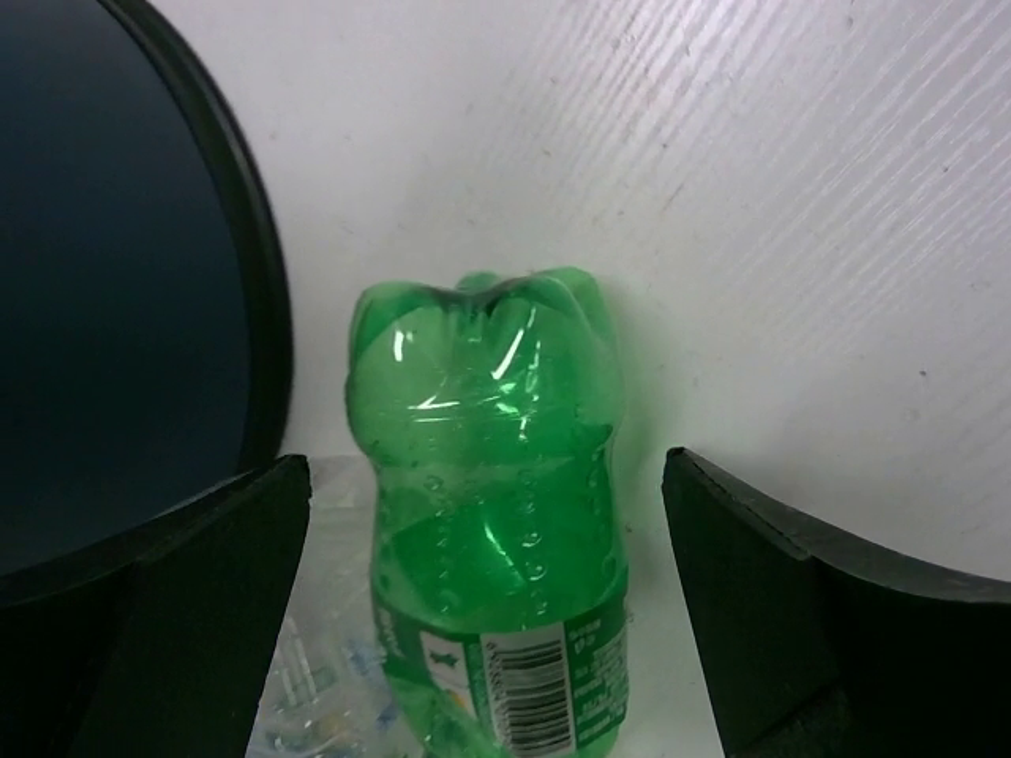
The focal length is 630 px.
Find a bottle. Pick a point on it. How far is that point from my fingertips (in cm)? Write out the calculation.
Where the fingertips would meet: pixel (486, 464), depth ≈ 14.9 cm
Bottle: pixel (482, 387), depth ≈ 12.6 cm
Forward = object depth - fingertip depth = 12.6 - 14.9 = -2.3 cm
Right of the fingertips ≈ 0.0 cm
Down from the fingertips ≈ -1.8 cm
Distance = √(forward² + right² + down²) = √((-2.3)² + 0.0² + (-1.8)²) = 2.9 cm
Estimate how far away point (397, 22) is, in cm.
16.1
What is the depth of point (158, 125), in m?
0.177
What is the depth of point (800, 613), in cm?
8.0
